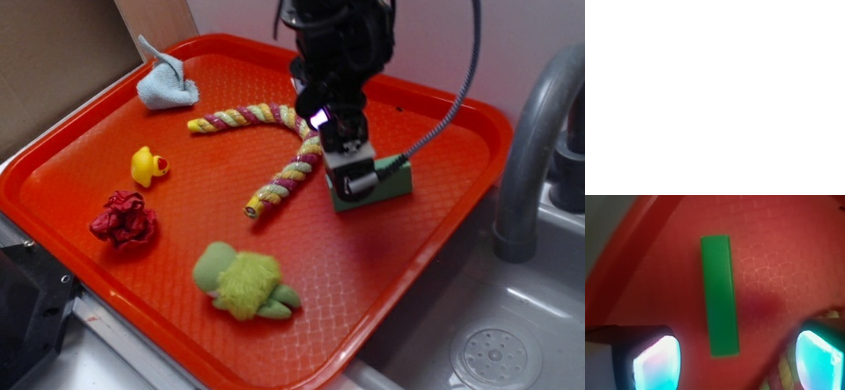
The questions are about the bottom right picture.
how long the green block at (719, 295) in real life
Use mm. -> 58 mm.
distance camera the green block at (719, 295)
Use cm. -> 8 cm.
